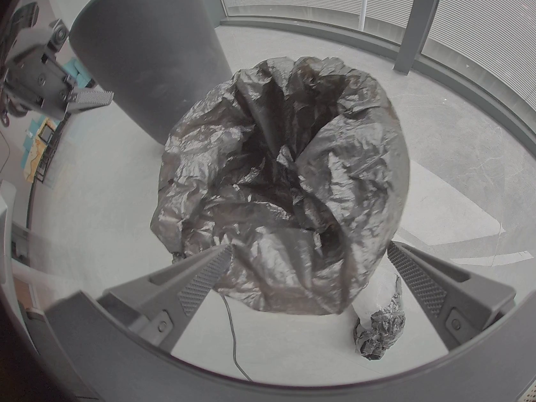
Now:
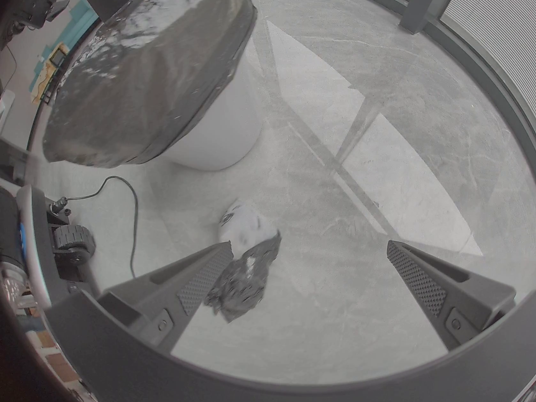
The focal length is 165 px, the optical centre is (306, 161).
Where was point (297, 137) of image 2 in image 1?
hidden
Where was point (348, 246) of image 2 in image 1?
hidden
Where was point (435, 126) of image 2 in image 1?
[453, 152]
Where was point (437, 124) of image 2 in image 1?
[454, 149]
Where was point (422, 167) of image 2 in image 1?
[456, 187]
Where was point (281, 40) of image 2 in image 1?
hidden
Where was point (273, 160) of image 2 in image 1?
hidden
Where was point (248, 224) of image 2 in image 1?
[381, 278]
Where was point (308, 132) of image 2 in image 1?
hidden
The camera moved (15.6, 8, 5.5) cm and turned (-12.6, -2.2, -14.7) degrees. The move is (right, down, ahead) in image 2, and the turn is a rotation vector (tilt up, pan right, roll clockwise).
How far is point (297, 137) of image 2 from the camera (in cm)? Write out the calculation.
Same point in image 1: hidden, so can't triangulate
Estimated depth: about 29.5 cm
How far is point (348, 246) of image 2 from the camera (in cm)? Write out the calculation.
Same point in image 1: hidden, so can't triangulate
Estimated depth: about 24.3 cm
